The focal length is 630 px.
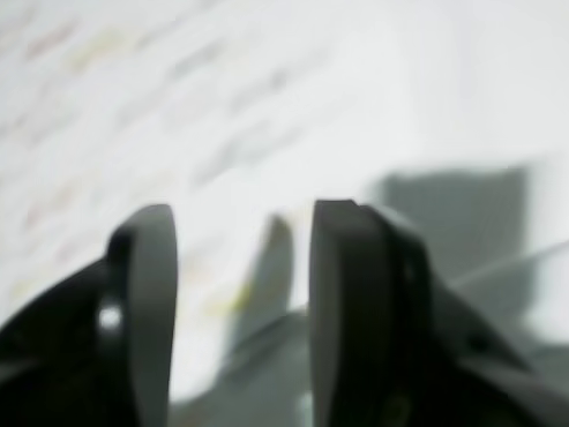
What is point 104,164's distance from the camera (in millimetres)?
224

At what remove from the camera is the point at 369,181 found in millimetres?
172

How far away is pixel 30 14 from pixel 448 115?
175 mm

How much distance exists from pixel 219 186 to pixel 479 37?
0.275 feet

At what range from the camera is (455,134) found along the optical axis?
0.163 meters

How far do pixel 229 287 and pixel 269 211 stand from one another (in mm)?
26

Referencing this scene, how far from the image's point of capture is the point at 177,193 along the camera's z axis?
8.09 inches

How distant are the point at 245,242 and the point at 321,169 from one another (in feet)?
0.106

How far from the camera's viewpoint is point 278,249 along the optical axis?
18.3cm

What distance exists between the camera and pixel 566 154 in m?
0.149

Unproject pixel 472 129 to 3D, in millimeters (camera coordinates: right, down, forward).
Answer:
(46, -20, 161)

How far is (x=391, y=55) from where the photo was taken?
0.174 meters

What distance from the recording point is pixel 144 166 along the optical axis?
21.4 cm

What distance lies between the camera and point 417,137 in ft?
0.550

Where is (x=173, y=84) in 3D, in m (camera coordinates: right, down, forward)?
(-0.037, -0.041, 0.213)

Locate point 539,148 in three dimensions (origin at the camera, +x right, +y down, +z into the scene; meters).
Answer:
(0.059, -0.015, 0.152)

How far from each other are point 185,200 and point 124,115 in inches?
1.66
